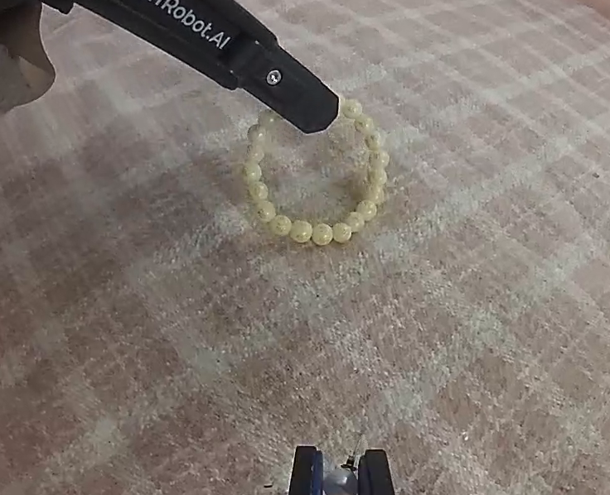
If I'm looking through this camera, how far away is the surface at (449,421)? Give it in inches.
The camera is 5.6 in from the surface at (449,421).
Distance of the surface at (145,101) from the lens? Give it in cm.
It's roughly 24.2 cm from the lens.
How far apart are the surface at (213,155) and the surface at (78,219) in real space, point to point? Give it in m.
I'd say 0.063 m.
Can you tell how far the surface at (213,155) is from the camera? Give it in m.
0.216 m from the camera.
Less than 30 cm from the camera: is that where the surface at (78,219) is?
Yes.
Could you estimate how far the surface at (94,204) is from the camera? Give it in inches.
Around 7.8 in.
